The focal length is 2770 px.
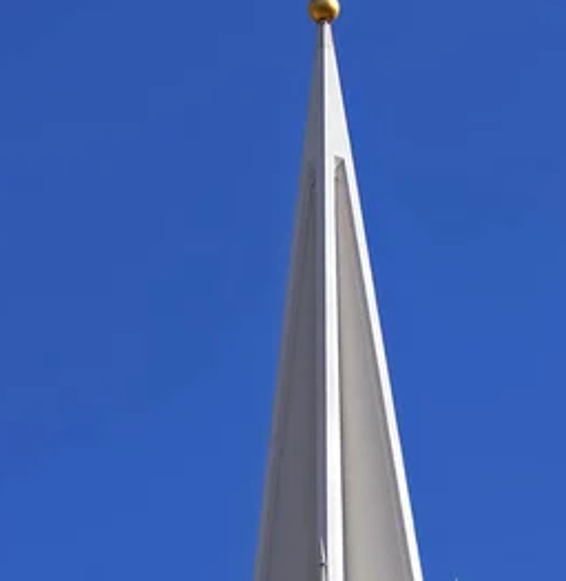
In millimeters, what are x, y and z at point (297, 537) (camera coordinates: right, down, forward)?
(183, 3143, 35110)

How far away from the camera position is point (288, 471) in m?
35.8

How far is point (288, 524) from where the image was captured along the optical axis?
35363 mm

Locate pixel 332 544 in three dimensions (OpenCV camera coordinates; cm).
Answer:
(62, 316, 3441)

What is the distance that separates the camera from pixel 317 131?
38.6 meters

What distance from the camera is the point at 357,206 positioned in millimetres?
37995

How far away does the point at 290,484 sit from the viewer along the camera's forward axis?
3565cm

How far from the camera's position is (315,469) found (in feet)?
116

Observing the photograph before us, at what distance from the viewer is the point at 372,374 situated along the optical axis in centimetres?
3642

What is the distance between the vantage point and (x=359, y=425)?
35915 mm

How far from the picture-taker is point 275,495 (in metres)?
35.7

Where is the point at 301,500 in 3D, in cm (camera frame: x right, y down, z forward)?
(24, 268, 3533)
